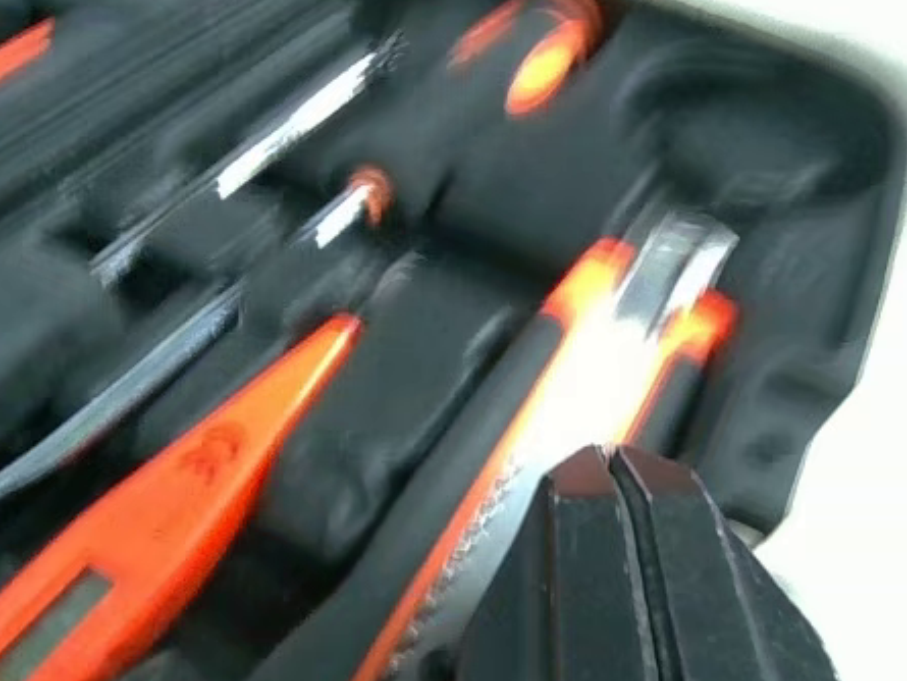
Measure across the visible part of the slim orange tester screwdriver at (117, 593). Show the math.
Actual span ≈ 1.9 cm
Edges: (61, 534), (158, 636)
Span in pixels = √((158 − 61)² + (636 − 534)²) = 141 px
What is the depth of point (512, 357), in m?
0.127
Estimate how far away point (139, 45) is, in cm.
16.3
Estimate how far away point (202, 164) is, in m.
0.154
